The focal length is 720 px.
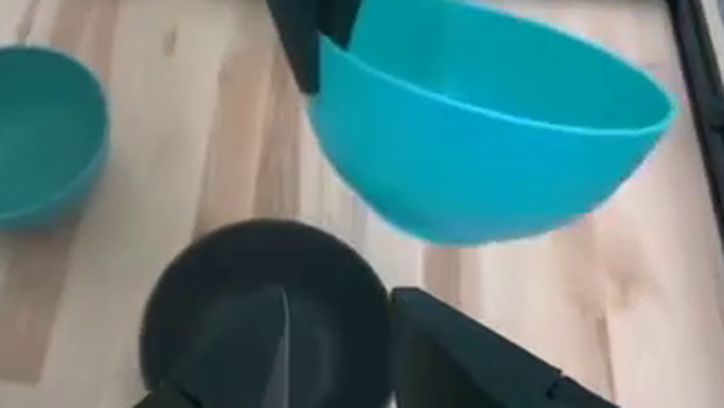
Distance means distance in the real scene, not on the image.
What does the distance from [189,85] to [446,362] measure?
1.813 ft

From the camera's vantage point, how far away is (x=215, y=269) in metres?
0.440

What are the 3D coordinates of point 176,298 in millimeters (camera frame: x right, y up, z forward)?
(-113, -57, 425)

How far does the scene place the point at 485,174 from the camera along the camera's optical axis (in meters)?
0.251

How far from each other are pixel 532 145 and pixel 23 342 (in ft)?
1.303

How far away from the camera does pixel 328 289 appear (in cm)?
46.7

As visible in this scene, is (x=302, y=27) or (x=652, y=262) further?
(x=652, y=262)

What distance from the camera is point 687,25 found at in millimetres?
680

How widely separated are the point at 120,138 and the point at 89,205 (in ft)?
0.212

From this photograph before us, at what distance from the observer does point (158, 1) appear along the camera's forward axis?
25.28 inches

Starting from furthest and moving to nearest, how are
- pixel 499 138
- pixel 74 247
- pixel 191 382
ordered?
pixel 74 247 → pixel 499 138 → pixel 191 382

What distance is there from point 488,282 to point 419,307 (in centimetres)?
45.9

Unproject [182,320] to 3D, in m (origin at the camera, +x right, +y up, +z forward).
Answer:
(-0.111, -0.071, 0.432)

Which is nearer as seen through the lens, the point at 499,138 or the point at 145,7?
the point at 499,138

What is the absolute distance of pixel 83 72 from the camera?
1.681ft

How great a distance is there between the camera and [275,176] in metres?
0.570

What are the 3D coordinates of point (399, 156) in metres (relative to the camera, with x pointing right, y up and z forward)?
(0.013, 0.017, 0.263)

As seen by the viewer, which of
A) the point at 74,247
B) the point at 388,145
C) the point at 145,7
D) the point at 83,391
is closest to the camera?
the point at 388,145

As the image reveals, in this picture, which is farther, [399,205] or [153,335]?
[153,335]

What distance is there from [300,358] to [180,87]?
26.5 cm

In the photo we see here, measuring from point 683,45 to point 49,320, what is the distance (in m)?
0.585

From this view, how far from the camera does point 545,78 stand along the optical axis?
0.349 meters

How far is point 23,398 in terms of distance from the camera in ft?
1.524
